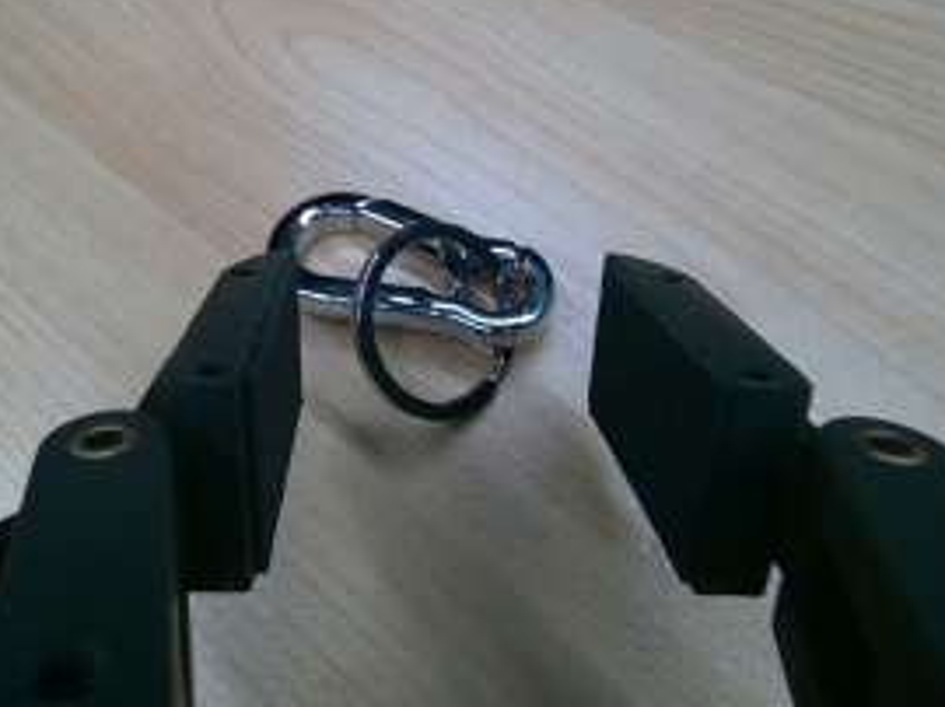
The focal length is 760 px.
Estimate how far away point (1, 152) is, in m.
0.153
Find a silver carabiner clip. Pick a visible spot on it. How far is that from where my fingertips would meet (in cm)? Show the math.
Where the fingertips would meet: pixel (447, 331), depth ≈ 11.2 cm
Silver carabiner clip: pixel (474, 260), depth ≈ 12.2 cm
Forward = object depth - fingertip depth = 12.2 - 11.2 = 1.0 cm
Right of the fingertips ≈ 0.5 cm
Down from the fingertips ≈ -1.1 cm
Distance = √(forward² + right² + down²) = √(1.0² + 0.5² + (-1.1)²) = 1.6 cm
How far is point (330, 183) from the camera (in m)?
0.141
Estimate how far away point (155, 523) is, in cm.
5.8
